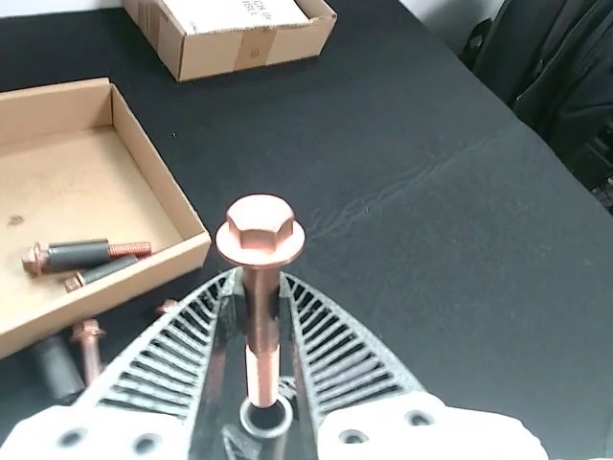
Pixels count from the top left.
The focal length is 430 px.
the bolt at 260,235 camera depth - 4 in.
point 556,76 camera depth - 37 in.
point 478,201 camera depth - 20 in.
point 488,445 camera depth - 3 in.
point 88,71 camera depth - 15 in.
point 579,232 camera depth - 21 in.
